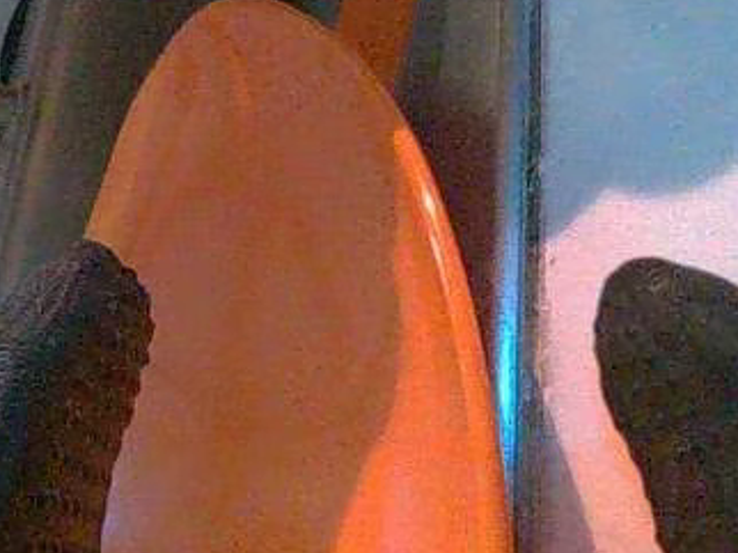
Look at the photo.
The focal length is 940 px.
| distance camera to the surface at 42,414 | 7.0 cm |
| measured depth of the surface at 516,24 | 15.8 cm |
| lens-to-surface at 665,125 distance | 13.0 cm |
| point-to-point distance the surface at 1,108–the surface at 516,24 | 43.0 cm |
